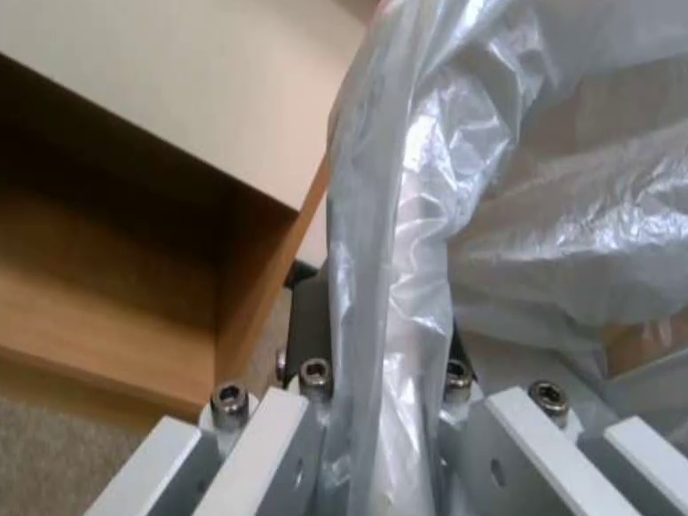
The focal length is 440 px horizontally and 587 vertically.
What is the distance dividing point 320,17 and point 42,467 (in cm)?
38.6

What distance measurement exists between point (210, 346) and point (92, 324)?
12.8cm

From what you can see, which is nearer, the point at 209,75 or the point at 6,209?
the point at 209,75

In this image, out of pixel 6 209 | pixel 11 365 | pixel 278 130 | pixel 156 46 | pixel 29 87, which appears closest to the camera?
pixel 156 46

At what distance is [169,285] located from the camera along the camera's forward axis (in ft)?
1.705

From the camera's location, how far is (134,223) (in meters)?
0.547

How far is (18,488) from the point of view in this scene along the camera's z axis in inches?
14.06

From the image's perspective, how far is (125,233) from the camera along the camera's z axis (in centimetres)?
52.9

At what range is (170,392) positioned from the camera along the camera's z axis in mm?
429

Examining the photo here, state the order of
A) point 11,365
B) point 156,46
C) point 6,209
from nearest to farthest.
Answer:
point 156,46 < point 11,365 < point 6,209

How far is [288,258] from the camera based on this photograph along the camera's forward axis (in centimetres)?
38.6

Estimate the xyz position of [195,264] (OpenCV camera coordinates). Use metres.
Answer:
(-0.202, 0.006, 0.570)

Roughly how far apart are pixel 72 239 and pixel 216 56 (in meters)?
0.307

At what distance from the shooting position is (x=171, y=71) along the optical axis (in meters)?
0.281

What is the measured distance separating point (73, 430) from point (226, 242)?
250 millimetres

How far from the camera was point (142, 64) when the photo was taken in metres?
0.275

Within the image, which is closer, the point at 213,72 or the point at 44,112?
the point at 213,72

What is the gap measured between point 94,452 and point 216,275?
0.730 feet

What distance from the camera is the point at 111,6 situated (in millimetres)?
256

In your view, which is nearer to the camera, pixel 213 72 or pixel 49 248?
pixel 213 72

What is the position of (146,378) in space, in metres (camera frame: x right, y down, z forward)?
(-0.201, 0.092, 0.422)

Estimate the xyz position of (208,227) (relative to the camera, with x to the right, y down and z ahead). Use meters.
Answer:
(-0.204, -0.034, 0.629)
